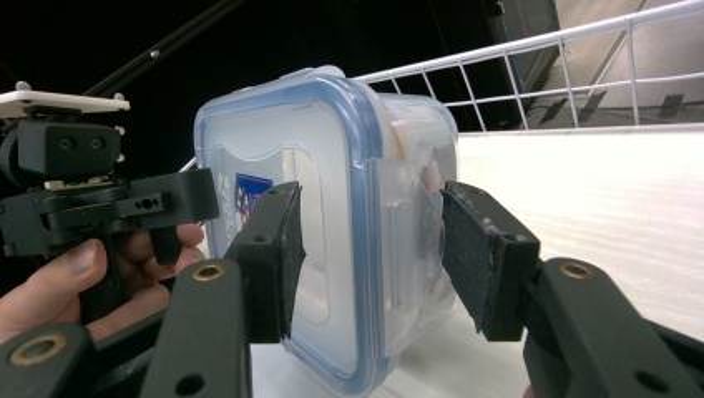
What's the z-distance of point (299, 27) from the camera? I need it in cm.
128.3

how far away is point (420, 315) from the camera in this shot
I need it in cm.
11.3

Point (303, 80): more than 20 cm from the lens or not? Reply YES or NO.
NO

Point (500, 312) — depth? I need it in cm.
7.7

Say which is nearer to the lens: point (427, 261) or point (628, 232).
point (427, 261)

